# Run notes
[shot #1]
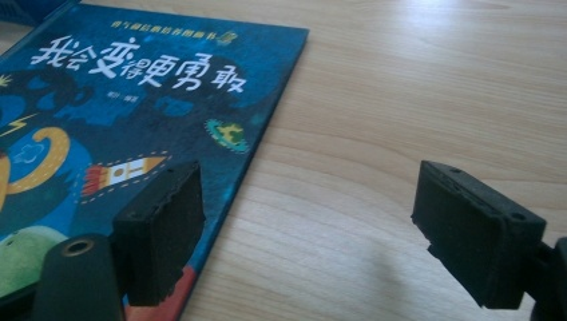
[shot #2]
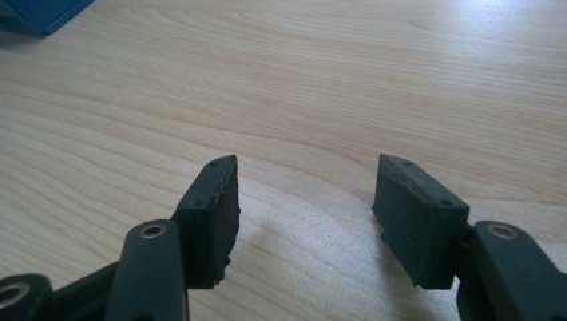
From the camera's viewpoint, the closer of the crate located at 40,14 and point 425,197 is point 425,197.
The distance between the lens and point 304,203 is 4.6 inches.
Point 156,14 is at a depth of 9.6 inches.
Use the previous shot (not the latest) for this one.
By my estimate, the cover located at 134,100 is 6.9 inches from the camera.
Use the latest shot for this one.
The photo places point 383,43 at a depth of 6.4 inches.
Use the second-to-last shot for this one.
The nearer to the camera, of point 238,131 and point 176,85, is point 238,131.
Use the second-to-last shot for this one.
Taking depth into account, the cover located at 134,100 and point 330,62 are 5.0 inches apart.
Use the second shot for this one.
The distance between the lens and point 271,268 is 4.2 inches.
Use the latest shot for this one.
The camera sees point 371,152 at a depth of 4.9 inches.
